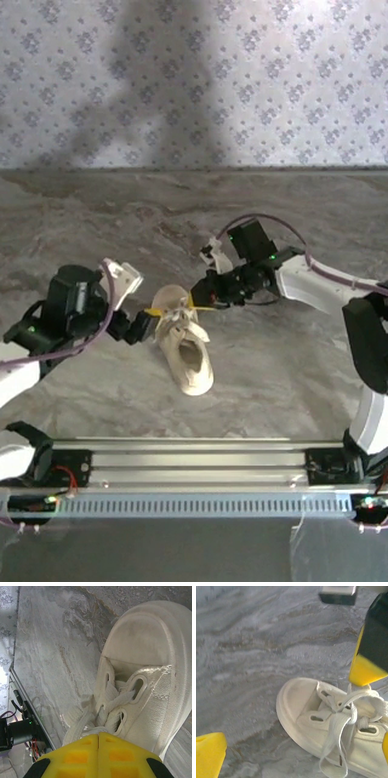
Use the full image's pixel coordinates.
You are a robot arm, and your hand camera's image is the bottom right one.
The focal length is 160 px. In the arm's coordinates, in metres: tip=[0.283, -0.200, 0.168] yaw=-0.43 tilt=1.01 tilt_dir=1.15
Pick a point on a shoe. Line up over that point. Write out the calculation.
Shoe: at (303, 706)
Going straight down, the gripper lands at: (305, 764)
Error right in the picture ≈ -0.002 m
Error up in the picture ≈ 0.069 m
Picture right, in the arm's axes = (cos(yaw), sin(yaw)) = (cos(-0.43), sin(-0.43)) = (0.909, -0.417)
Picture up, in the arm's axes = (-sin(yaw), cos(yaw)) = (0.417, 0.909)
Move = error right * picture right + error up * picture up = -0.002 * (0.909, -0.417) + 0.069 * (0.417, 0.909) = (0.027, 0.064) m
New position = tip + move = (0.283, -0.200) + (0.027, 0.064) = (0.310, -0.136) m
Length of the move = sqrt(0.027^2 + 0.064^2) = 0.069 m
Lined up before moving (within 0.02 m)? 0.069 >= 0.02, so no
